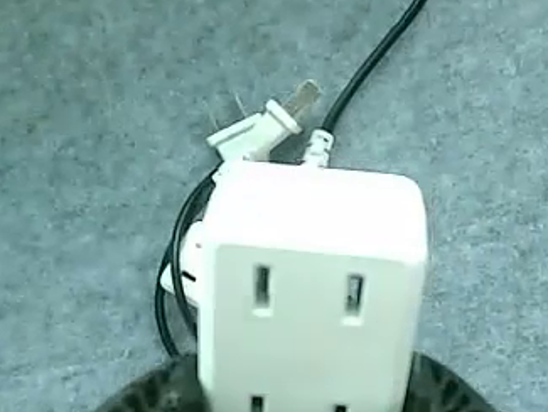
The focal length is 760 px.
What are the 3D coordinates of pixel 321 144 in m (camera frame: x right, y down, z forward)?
(0.019, -0.024, 0.299)

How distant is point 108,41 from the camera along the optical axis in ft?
1.044

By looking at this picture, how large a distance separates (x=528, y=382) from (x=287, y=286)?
8.34 inches

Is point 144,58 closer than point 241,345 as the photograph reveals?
No

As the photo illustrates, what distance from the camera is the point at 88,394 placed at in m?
0.301

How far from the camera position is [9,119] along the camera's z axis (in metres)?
0.318

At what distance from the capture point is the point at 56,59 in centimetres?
31.9

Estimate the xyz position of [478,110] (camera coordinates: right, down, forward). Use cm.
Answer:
(8.0, -3.8, 30.1)

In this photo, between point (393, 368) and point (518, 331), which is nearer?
point (393, 368)

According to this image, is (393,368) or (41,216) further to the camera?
(41,216)

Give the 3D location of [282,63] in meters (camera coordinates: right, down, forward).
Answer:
(0.003, -0.057, 0.310)

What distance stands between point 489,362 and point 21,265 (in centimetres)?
19.0

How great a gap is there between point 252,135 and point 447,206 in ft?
0.267

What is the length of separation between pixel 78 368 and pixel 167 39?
13.8 centimetres

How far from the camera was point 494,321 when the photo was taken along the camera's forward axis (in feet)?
0.952

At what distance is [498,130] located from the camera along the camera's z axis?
0.981ft

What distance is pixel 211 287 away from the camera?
107mm

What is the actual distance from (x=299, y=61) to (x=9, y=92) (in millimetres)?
120

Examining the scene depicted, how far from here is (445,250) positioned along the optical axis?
0.295 meters

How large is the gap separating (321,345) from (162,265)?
200 millimetres

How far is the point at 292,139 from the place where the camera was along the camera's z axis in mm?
308
